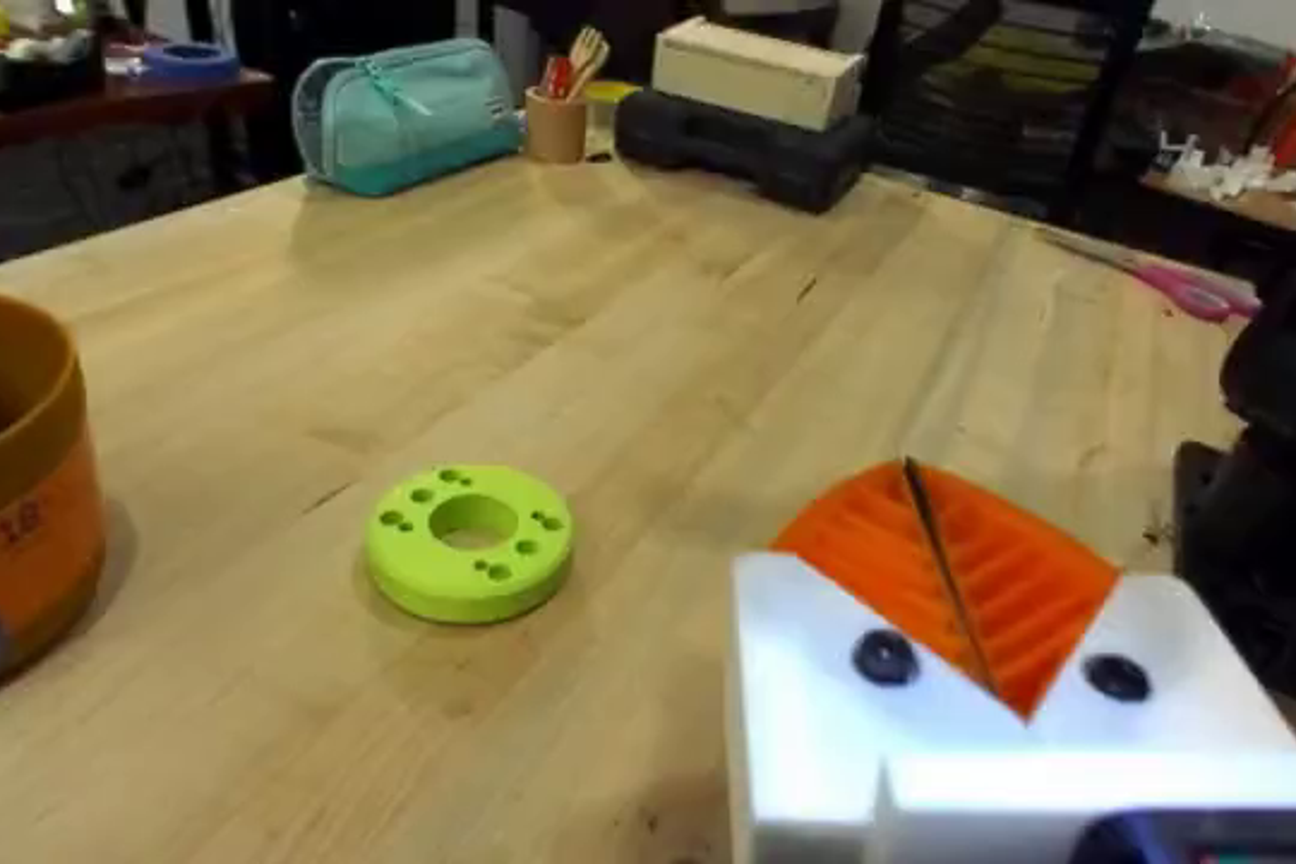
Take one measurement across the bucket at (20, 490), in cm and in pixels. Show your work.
Real size ~ 13.6 cm
Edge pixels: (20, 301), (20, 668)
Size in the image = 668 - 301 = 367 px
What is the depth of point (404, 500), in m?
0.385
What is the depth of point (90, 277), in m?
0.544
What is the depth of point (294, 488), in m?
0.411
